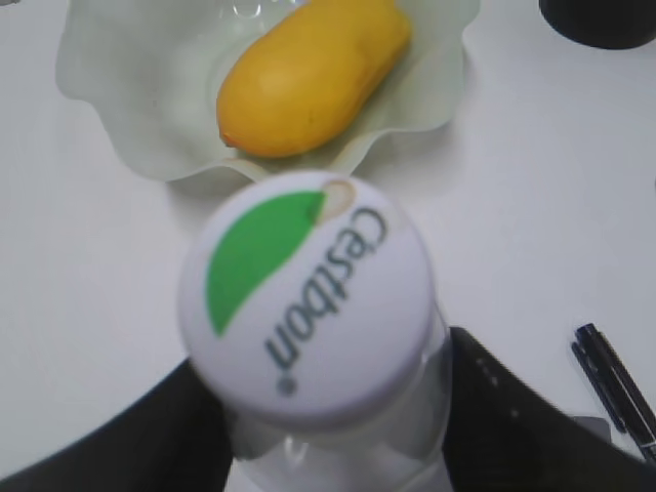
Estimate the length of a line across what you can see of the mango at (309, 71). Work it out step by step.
Real size: about 6.1 cm
Edges: (275, 27), (350, 123)
Apparent size = sqrt((350 - 275)^2 + (123 - 27)^2) = 122 px
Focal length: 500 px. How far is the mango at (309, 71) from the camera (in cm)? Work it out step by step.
Distance = focal length * real size / apparent size = 500 * 6.1 / 122 = 25.0 cm
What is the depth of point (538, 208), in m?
0.26
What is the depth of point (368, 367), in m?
0.06
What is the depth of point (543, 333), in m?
0.23
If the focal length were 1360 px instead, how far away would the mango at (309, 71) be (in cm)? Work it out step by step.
Distance = focal length * real size / apparent size = 1360 * 6.1 / 122 = 68.0 cm
